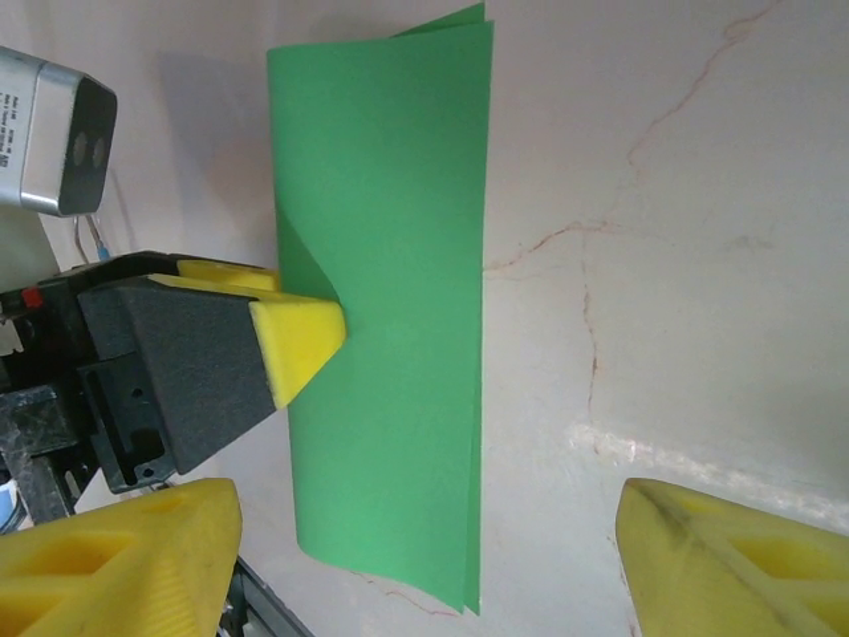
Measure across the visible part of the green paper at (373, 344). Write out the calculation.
Physical size ≈ 20.4 cm
Edges: (368, 571), (380, 40)
Apparent size = √((380 - 368)² + (571 - 40)²) = 531 px
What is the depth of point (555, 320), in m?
0.14
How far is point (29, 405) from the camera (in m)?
0.14
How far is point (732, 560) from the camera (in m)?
0.06
